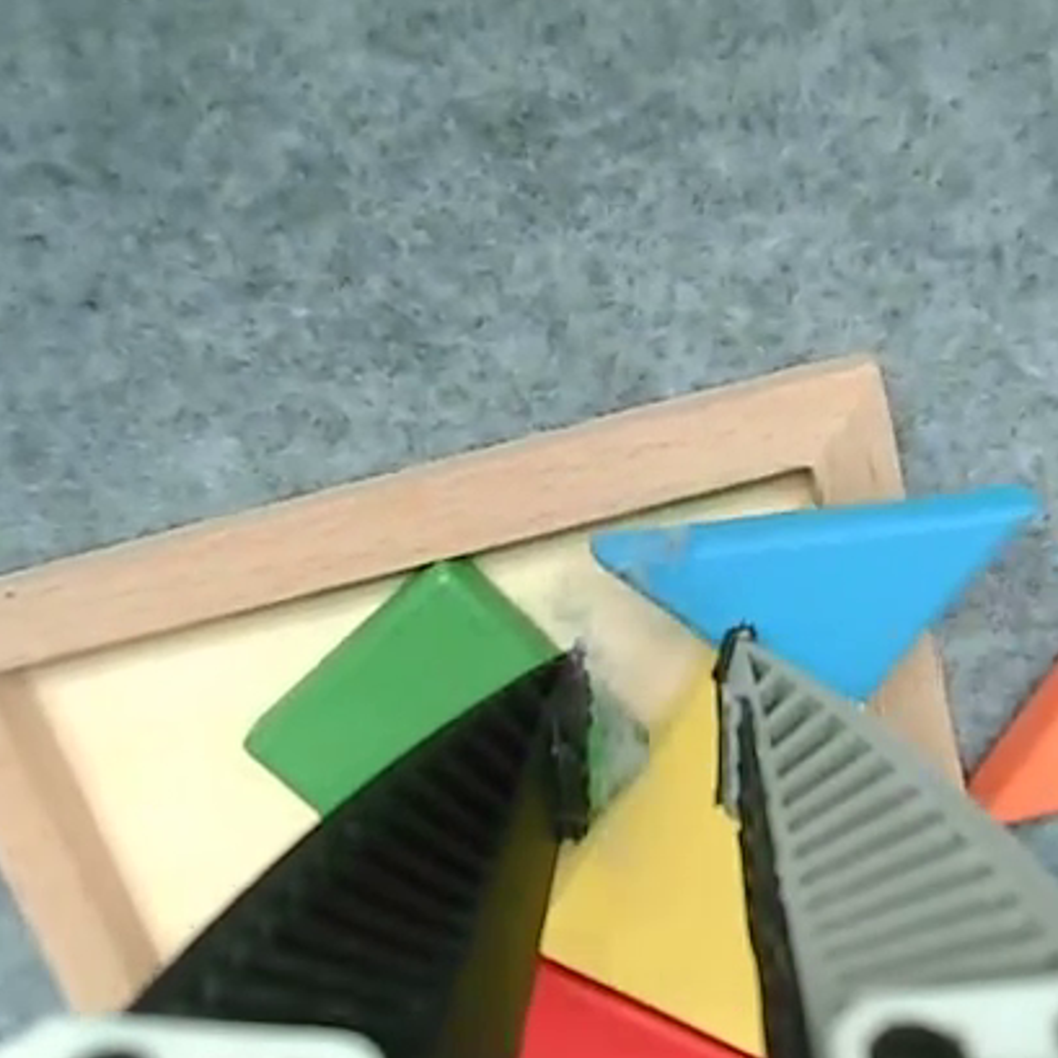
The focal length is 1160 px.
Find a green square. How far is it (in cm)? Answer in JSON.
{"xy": [446, 642], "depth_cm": 13.8}
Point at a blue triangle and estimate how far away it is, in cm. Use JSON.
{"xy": [836, 585], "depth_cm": 12.3}
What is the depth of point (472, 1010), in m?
0.089
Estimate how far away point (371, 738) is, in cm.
14.2
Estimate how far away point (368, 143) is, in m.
0.130
